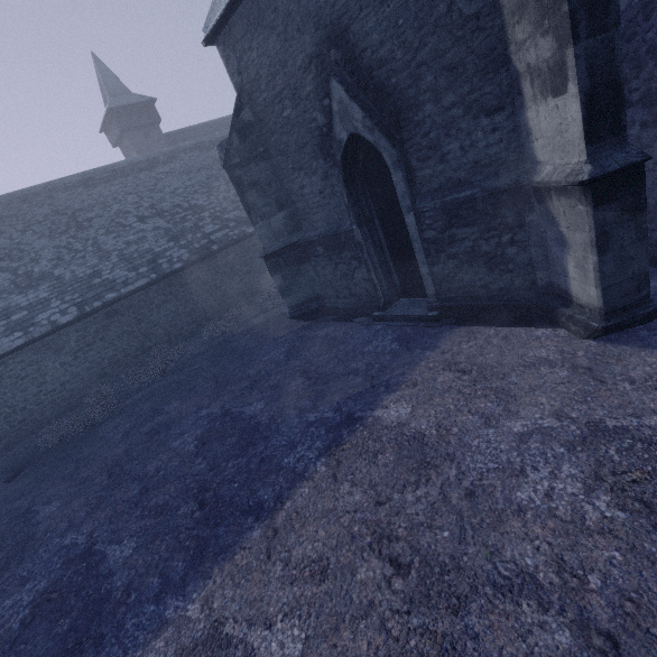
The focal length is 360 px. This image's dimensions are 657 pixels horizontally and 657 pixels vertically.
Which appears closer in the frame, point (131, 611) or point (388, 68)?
point (131, 611)

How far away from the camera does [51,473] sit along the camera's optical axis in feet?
28.6

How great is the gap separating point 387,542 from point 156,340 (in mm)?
14419

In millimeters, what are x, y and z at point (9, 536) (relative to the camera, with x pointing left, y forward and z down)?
(6362, 6817, 4149)

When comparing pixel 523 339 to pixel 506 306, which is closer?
pixel 523 339

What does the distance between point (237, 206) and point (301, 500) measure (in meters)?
17.5

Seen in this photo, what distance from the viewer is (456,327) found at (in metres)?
7.41

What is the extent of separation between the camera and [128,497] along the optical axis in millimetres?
6461

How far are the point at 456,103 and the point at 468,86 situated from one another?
270mm

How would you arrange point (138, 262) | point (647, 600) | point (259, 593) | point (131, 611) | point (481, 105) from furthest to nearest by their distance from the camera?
1. point (138, 262)
2. point (481, 105)
3. point (131, 611)
4. point (259, 593)
5. point (647, 600)

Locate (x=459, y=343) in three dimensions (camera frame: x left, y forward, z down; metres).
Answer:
(-2.45, 6.85, 0.30)

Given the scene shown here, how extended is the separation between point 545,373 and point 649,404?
1211 mm

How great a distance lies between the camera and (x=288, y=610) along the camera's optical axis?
3552mm

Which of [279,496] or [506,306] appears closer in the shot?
[279,496]

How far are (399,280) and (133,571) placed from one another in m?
7.78

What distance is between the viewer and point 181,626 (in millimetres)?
3819

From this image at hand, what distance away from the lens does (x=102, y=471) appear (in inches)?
305

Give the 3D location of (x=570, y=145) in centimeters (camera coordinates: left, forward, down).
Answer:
(-307, 476, -233)

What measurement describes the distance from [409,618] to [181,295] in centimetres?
1555

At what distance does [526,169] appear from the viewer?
5.77 m

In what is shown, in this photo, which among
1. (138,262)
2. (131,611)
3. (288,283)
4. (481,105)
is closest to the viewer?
(131,611)

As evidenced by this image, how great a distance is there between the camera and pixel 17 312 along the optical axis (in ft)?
43.4

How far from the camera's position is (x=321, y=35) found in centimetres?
698
